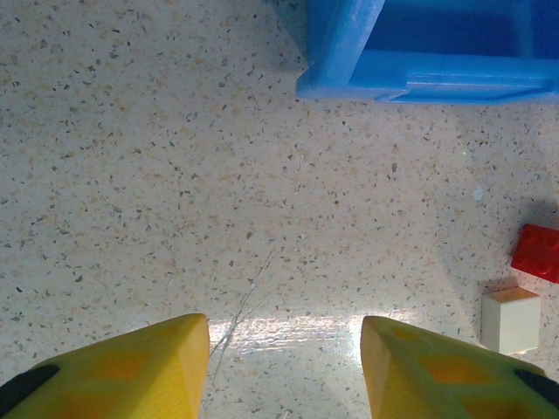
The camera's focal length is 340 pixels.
The point at (216,35) and the point at (398,384): distance? Answer in mm. Tell me briefly. -> Approximately 172 mm.
depth check: the point at (365,334) vs the point at (185,53), which is farther
Answer in a sentence. -> The point at (185,53) lies farther out.
distance from the point at (451,78) to the point at (365,334)? Answer in mm. Tell me briefly. -> Roughly 117 mm in a straight line.
which is deeper the point at (209,325) or the point at (451,78)
Answer in a sentence. -> The point at (209,325) is the farther one.
quick q: the point at (381,18) under 400 mm from the cam? Write 1 for yes and 0 for no. -> 1
